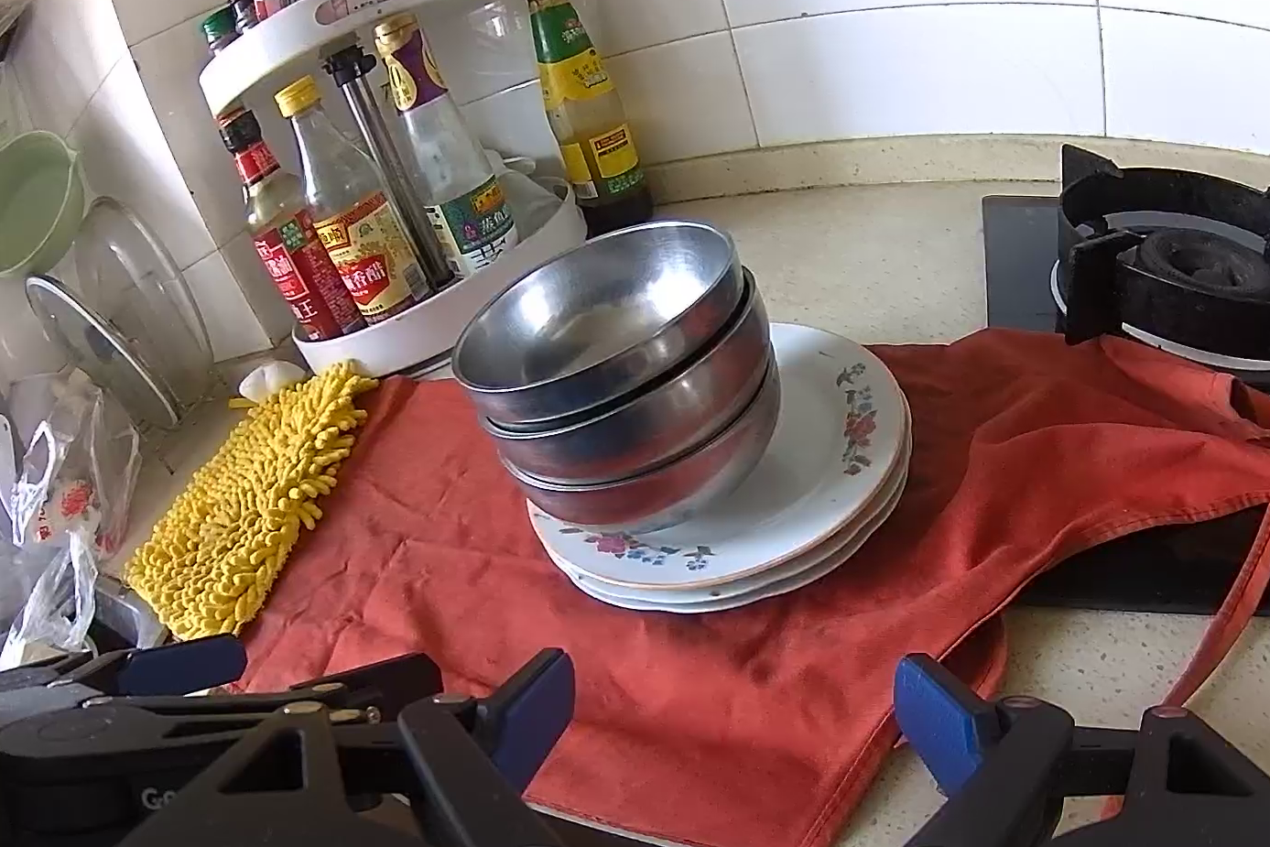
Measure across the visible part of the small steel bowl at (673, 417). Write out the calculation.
Physical size ≈ 10.1 cm
Opposite edges: (520, 472), (768, 332)
Apparent size = √((768 − 520)² + (472 − 332)²) = 285 px
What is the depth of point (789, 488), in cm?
27.2
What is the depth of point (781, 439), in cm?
29.5
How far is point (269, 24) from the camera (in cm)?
30.2
